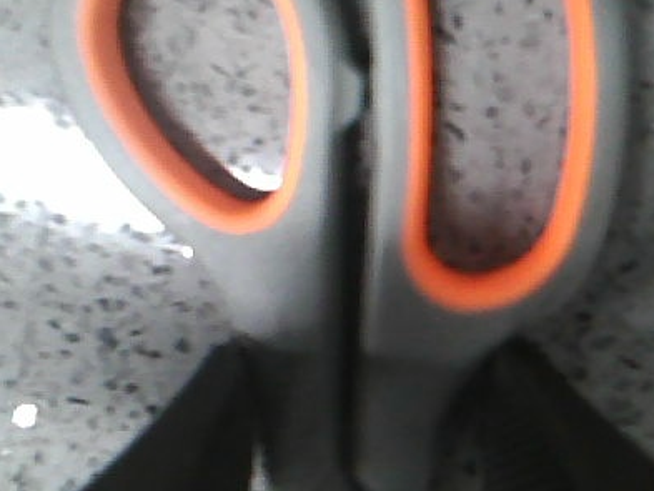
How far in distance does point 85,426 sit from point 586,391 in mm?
79

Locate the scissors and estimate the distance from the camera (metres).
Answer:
[396,133], 0.110 metres

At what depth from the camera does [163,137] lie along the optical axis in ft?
0.392

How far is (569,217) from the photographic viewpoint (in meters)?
0.110

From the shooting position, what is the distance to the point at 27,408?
5.36 inches

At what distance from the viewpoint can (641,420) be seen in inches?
4.88

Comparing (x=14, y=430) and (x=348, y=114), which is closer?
(x=348, y=114)

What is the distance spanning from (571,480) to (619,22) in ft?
0.196

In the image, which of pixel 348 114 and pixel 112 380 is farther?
pixel 112 380

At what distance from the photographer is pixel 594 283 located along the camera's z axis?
0.393ft

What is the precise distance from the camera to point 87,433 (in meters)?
0.136

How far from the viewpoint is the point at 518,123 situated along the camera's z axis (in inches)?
4.53

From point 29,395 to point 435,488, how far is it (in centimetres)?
6.6

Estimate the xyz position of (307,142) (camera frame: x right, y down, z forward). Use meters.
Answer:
(-0.003, -0.014, 0.111)

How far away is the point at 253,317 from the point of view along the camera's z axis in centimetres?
11.8

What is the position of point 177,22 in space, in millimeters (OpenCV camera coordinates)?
(-22, -33, 118)

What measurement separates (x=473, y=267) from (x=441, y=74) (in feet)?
0.095

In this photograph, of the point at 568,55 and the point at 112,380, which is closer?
the point at 568,55
